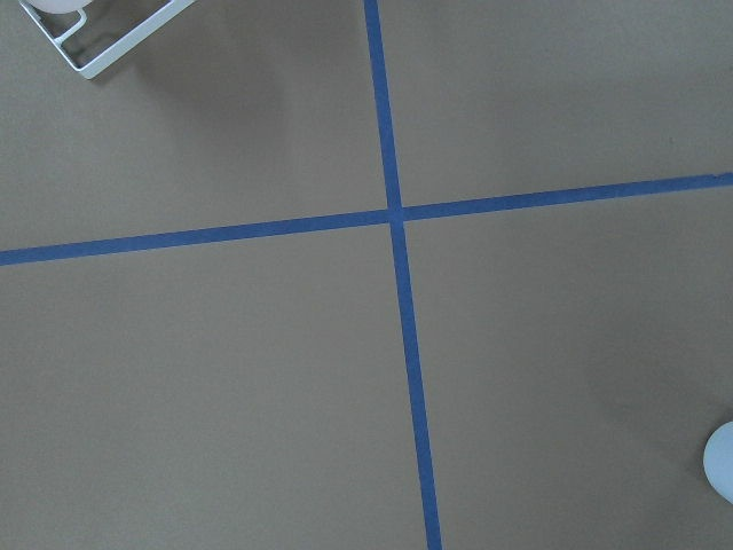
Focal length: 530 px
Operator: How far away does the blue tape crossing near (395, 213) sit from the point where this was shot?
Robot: Measured from the camera, the blue tape crossing near (395, 213) is 38cm away.
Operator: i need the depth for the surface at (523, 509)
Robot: The depth of the surface at (523, 509) is 37cm.
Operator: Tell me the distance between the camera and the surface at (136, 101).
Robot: In this image, the depth of the surface at (136, 101) is roughly 38cm.
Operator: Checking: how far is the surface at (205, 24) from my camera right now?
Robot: The distance from the camera to the surface at (205, 24) is 38cm.
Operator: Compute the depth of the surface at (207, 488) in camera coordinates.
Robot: As far as I can tell, the surface at (207, 488) is 37cm from the camera.
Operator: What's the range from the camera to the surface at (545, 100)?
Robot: The estimated depth of the surface at (545, 100) from the camera is 38cm.
